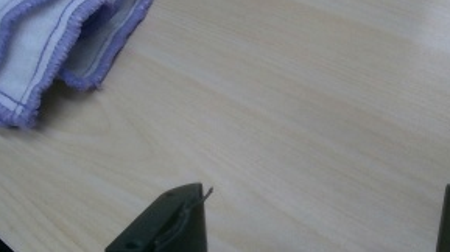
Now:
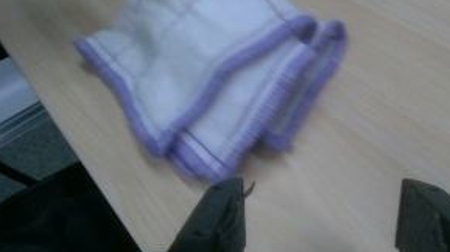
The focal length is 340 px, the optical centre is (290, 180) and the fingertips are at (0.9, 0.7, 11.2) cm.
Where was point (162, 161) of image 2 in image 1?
out of view
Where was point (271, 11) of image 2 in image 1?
out of view
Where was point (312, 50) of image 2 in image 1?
out of view
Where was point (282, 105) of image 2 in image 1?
[73, 45]
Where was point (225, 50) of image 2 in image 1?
[7, 3]
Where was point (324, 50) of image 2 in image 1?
out of view
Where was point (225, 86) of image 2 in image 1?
[16, 37]
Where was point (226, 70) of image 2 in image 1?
[10, 21]
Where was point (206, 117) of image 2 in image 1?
[5, 69]
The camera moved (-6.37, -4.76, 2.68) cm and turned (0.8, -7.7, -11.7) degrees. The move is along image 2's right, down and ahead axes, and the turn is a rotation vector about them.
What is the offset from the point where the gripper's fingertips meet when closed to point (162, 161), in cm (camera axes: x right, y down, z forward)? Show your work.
Same point in image 1: out of view, so can't triangulate
Depth by eye ~ 16.7 cm
Right of the camera = (x - centre x) * depth / focal length = (162 - 290) * 16.7 / 340 = -6.3 cm
Down from the camera = (y - centre y) * depth / focal length = (161 - 180) * 16.7 / 340 = -0.9 cm
Offset = (right, down, depth) - fingertips = (-6.3, -0.9, 16.7) - (0.9, 0.7, 11.2) = (-7.2, -1.6, 5.5) cm
Would closing now pinch that exact spot? no
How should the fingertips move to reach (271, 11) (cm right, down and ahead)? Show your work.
Same point in image 1: out of view, so can't triangulate
Depth by eye ~ 16.0 cm
Right of the camera = (x - centre x) * depth / focal length = (271 - 290) * 16.0 / 340 = -0.9 cm
Down from the camera = (y - centre y) * depth / focal length = (11 - 180) * 16.0 / 340 = -8.0 cm
Offset = (right, down, depth) - fingertips = (-0.9, -8.0, 16.0) - (0.9, 0.7, 11.2) = (-1.8, -8.7, 4.8) cm
Would closing now pinch that exact spot? no
